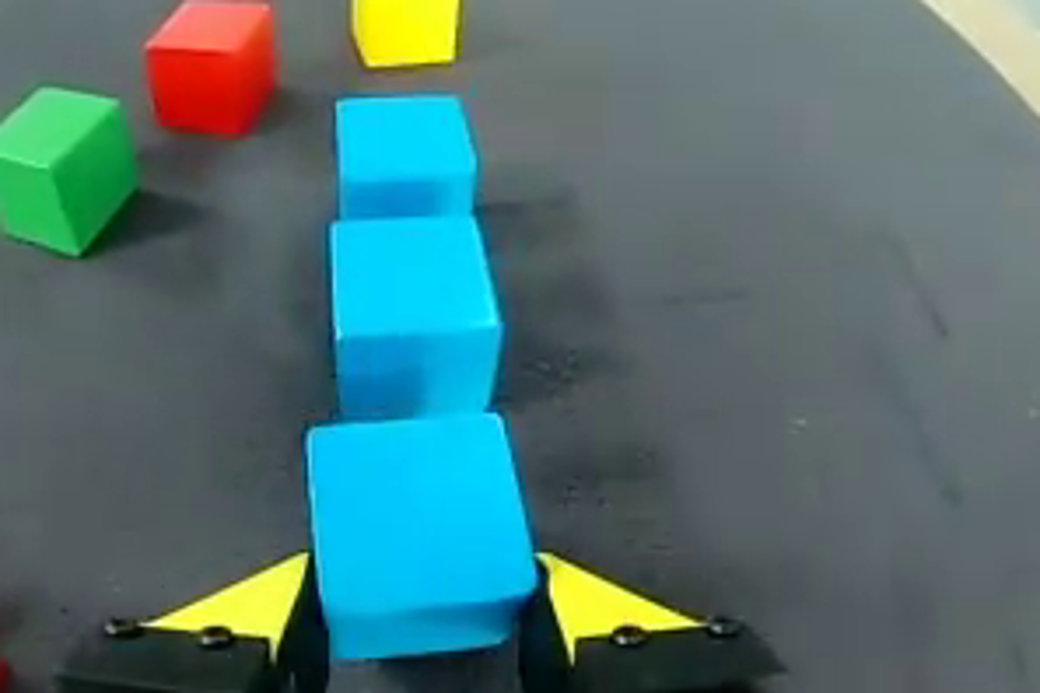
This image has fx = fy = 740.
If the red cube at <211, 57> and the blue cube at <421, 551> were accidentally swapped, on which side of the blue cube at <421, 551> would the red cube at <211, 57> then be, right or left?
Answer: right
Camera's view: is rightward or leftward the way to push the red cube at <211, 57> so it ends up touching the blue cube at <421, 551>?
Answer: rightward
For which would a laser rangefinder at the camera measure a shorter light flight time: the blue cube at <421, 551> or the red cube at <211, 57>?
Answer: the blue cube
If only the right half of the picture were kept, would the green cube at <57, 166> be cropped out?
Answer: yes
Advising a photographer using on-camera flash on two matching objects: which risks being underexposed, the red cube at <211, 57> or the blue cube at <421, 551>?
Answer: the red cube
